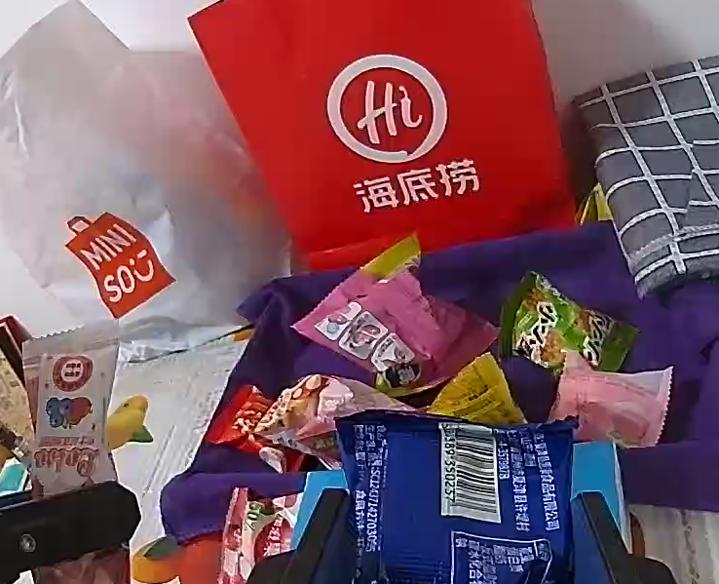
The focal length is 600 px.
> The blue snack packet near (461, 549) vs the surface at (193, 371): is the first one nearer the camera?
Yes.
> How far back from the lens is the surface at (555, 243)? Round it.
Its depth is about 0.43 m.
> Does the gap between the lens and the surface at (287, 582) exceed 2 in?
Yes.
